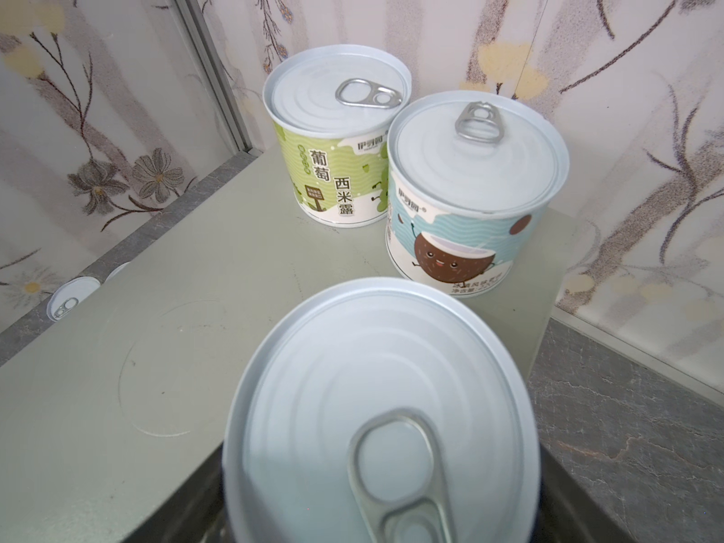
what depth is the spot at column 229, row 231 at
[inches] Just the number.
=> 7.6
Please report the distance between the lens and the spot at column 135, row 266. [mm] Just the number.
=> 182
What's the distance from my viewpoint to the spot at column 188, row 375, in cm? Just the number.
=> 15.0
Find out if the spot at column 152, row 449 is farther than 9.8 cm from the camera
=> Yes
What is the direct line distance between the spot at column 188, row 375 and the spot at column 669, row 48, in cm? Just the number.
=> 45.7
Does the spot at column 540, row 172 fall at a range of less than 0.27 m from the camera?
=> Yes
